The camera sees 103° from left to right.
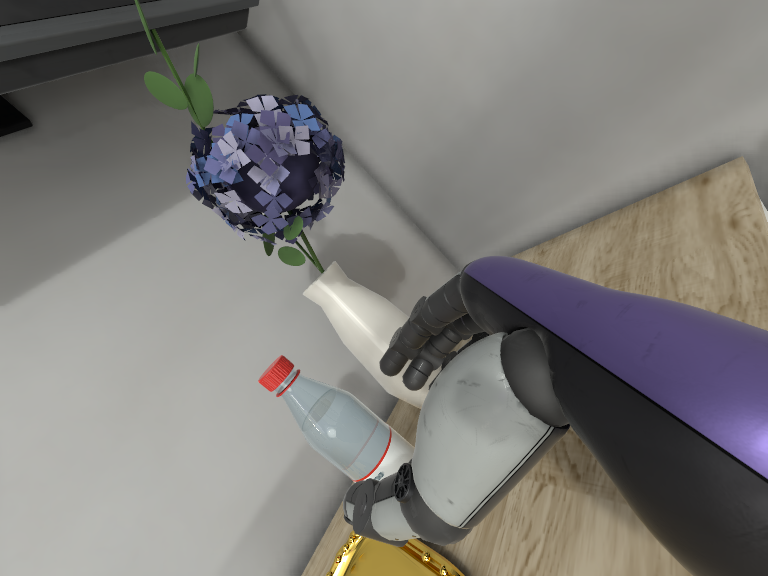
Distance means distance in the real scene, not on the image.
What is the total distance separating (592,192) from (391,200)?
38.4cm

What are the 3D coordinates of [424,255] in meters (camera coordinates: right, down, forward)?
(0.093, -0.075, 0.705)

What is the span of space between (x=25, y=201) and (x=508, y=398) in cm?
57.9

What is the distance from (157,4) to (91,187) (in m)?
0.245

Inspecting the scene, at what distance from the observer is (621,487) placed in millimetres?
82

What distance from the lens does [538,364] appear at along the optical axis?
11.1cm

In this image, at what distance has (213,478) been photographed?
396mm

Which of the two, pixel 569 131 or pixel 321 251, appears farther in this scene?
pixel 321 251

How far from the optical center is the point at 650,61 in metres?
0.358

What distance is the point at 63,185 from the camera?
1.323 ft

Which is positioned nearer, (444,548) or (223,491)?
(444,548)

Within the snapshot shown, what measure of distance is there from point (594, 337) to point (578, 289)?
2.9 centimetres

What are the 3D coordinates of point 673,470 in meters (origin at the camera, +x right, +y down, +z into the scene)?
(0.065, 0.041, 0.068)

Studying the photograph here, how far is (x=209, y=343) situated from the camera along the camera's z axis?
17.19 inches

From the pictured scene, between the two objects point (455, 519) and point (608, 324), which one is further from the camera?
point (455, 519)

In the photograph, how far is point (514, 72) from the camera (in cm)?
43.0

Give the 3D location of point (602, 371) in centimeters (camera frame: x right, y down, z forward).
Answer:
(6.3, 2.4, 8.8)

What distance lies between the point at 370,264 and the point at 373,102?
11.87 inches

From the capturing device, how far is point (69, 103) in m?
0.433

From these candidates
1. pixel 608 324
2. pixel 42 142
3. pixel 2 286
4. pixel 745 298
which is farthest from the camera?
pixel 42 142

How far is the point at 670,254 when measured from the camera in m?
0.336

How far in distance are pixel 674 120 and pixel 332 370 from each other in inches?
23.01

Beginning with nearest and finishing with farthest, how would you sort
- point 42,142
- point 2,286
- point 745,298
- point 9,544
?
point 745,298
point 9,544
point 2,286
point 42,142
